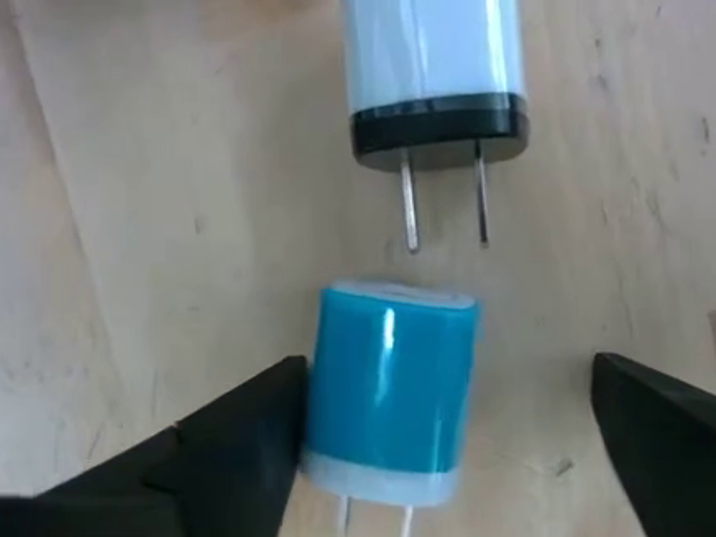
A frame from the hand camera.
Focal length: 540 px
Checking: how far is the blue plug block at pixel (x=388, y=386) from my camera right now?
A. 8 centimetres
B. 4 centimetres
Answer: A
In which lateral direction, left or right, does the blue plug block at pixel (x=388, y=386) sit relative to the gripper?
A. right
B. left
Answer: B
